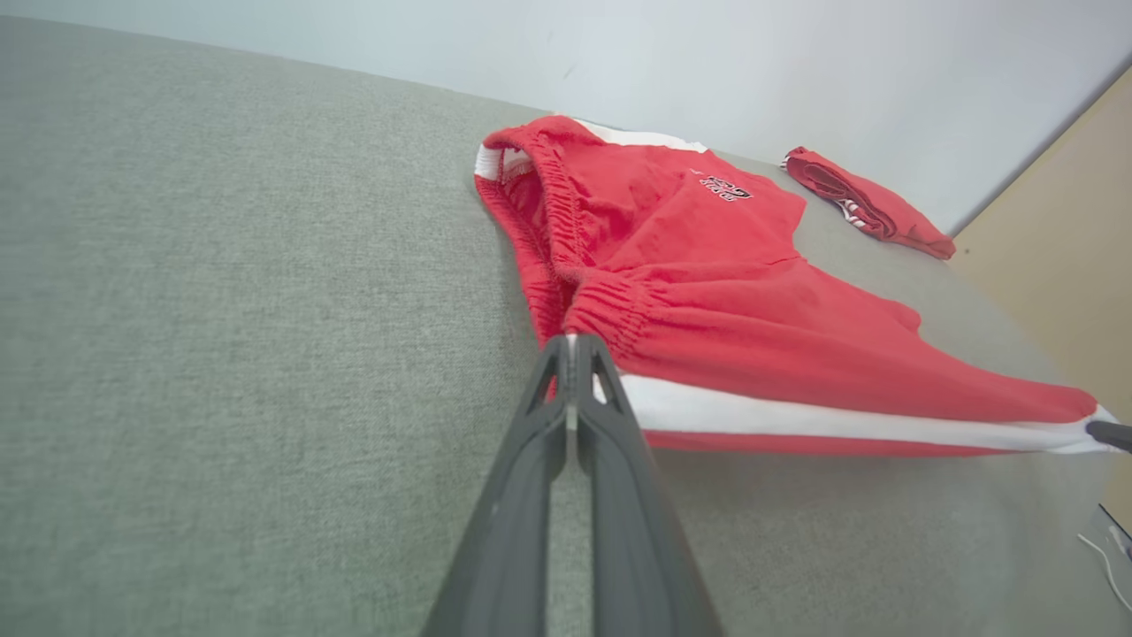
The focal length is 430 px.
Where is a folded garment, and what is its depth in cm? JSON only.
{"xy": [868, 204], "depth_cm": 48.2}
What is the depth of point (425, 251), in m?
0.210
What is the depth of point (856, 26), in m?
0.642
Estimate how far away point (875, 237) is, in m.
0.477
